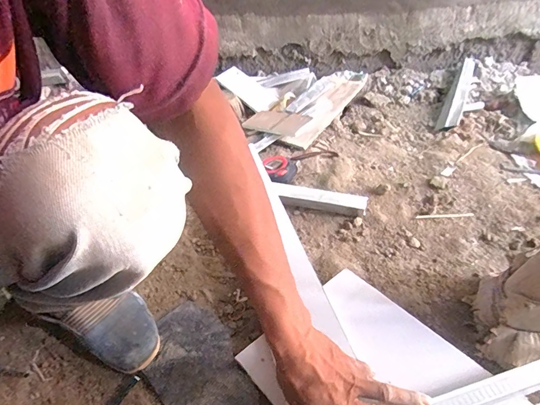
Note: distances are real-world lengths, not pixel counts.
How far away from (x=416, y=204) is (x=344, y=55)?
0.613 m

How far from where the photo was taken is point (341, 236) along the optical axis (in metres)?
0.664

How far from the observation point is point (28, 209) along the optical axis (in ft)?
0.659

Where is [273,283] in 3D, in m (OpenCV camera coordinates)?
(0.003, 0.077, 0.339)

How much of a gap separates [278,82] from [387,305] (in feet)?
2.637

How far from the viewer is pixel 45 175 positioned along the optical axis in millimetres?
196

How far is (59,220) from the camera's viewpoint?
0.199m

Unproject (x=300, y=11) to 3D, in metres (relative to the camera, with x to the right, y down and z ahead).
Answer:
(0.082, -0.511, 1.085)

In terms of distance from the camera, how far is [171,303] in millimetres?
570

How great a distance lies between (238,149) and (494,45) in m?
1.131

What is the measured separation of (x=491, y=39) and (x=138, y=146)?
1214 millimetres

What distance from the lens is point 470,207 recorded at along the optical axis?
722 mm

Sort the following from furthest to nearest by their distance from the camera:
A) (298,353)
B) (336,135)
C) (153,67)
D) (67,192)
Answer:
(336,135) > (298,353) > (153,67) > (67,192)

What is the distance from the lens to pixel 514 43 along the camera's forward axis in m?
1.137

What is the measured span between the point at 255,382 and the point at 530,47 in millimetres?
1247

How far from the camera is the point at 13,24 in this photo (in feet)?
0.725

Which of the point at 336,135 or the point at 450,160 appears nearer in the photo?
the point at 450,160

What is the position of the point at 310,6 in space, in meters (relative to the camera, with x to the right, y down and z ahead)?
(0.110, -0.519, 1.078)

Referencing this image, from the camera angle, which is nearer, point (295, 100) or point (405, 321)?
point (405, 321)

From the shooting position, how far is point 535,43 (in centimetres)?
113.5

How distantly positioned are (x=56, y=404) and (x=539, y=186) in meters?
0.924

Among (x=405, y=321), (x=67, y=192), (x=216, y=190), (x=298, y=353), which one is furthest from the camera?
(x=405, y=321)

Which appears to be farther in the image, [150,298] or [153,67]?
[150,298]
